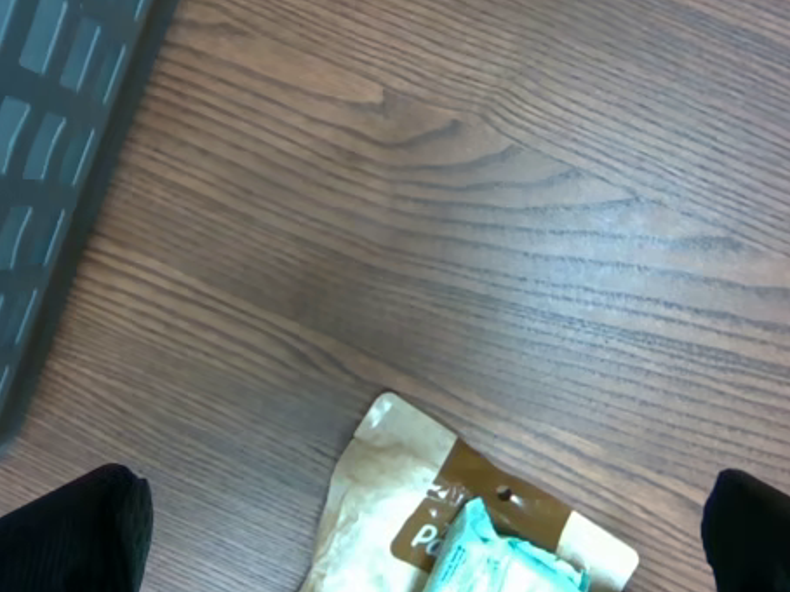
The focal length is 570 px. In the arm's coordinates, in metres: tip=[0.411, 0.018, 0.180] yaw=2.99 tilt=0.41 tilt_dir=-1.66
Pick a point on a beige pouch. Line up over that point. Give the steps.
Beige pouch: pixel (408, 472)
Going straight down, the gripper lands at: (421, 350)
Offset right in the image: about -0.006 m
Offset up in the image: about -0.056 m
Image right, in the arm's axes = (cos(yaw), sin(yaw)) = (cos(2.99), sin(2.99)) = (-0.989, 0.151)
Image up, in the arm's axes = (-sin(yaw), cos(yaw)) = (-0.151, -0.989)
Move = offset right * image right + offset up * image up = -0.006 * (-0.989, 0.151) + (-0.056) * (-0.151, -0.989) = (0.014, 0.054) m
New position = tip + move = (0.411, 0.018) + (0.014, 0.054) = (0.425, 0.072) m
Length of the move = sqrt(0.014^2 + 0.054^2) = 0.056 m
Lined up already (within 0.02 m)? 0.056 >= 0.02, so no
